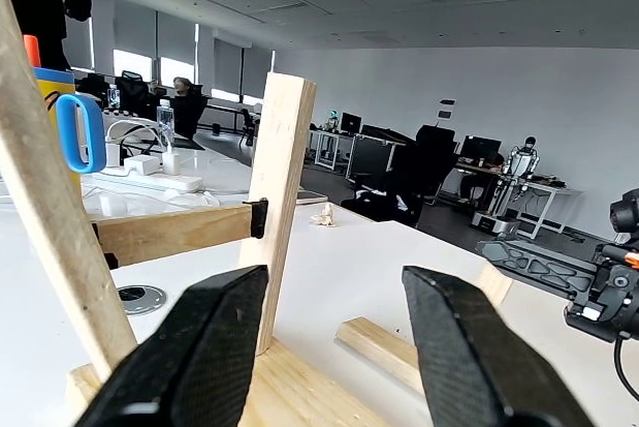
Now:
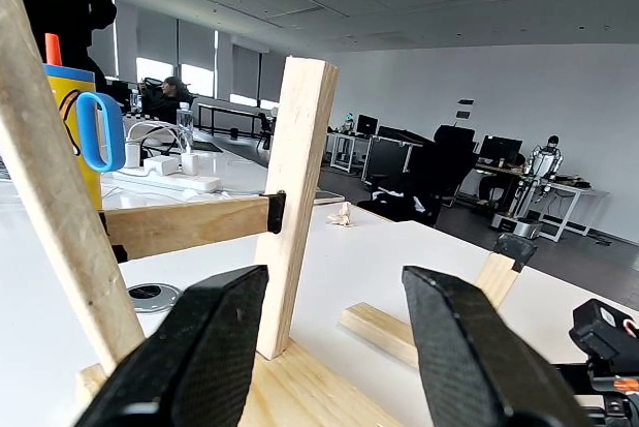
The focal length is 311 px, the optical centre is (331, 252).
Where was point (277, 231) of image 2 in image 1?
[259, 236]
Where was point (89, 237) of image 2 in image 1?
[83, 247]
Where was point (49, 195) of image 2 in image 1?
[46, 211]
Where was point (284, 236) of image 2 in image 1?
[266, 240]
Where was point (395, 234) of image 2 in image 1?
[378, 234]
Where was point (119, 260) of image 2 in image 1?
[110, 267]
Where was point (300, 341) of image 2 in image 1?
[283, 340]
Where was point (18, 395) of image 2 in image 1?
[8, 396]
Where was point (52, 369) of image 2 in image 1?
[40, 371]
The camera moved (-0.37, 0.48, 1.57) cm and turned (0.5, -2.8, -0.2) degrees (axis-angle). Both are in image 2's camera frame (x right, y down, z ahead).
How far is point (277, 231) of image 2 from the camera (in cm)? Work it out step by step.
In image 1: (259, 236)
Lens distortion: small
Without the rotation = (259, 236) rotated by (-0.5, 2.8, 0.2) degrees = (275, 239)
Disparity in y = 239 − 231 = 8 px, too small to triangulate
Estimated depth ≈ 22.3 cm
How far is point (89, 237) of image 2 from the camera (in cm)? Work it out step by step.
In image 1: (83, 247)
Lens distortion: small
Without the rotation = (83, 247) rotated by (-0.5, 2.8, 0.2) degrees = (107, 249)
Disparity in x = 107 − 89 = 18 px
Pixels from centre = 107 − 331 = -224 px
Depth = (focal length × move right − pixels from centre × move ahead) / disparity = (311 × (-0.37) − (-224) × 1.57) / 18 = (-115.07 − (-351.68)) / 18 = 236.61 / 18 = 13.1 cm
